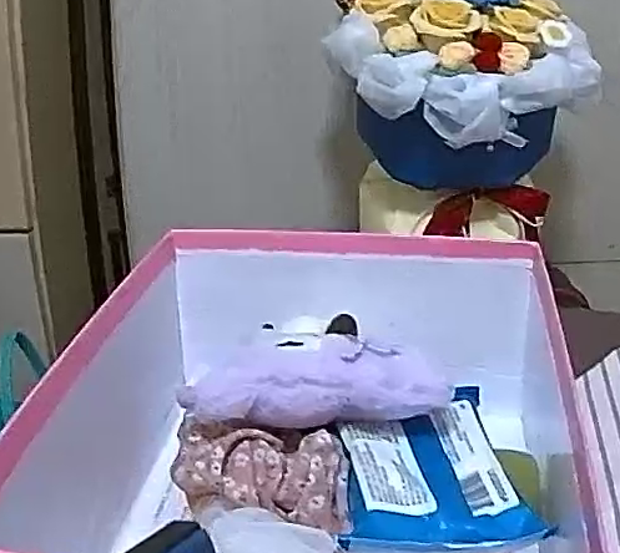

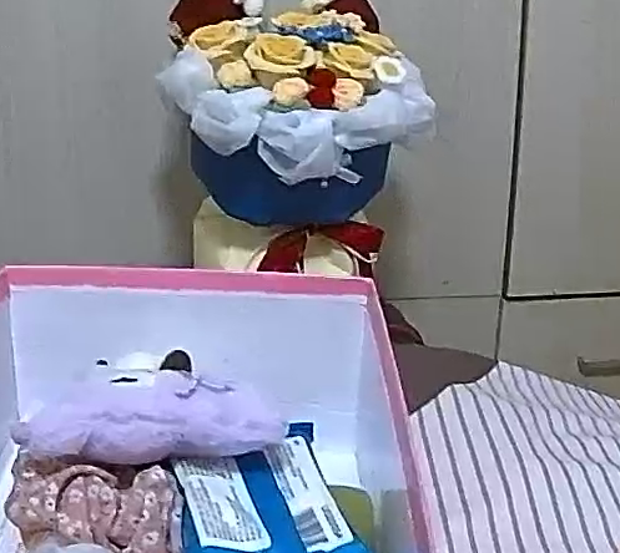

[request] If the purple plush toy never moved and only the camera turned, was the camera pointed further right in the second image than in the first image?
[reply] yes
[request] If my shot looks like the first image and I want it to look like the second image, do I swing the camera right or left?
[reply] right
